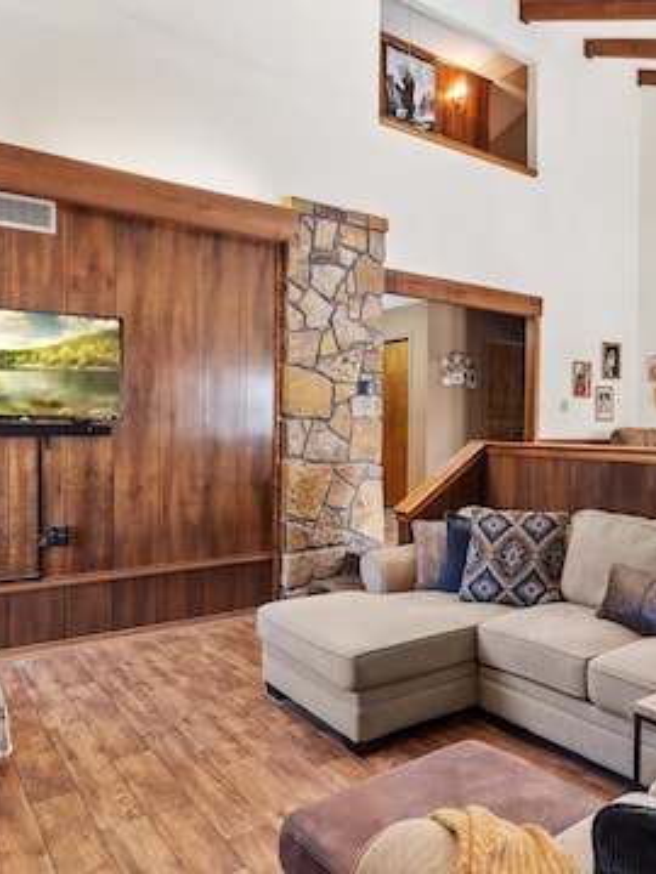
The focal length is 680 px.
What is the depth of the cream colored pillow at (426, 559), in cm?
359.4
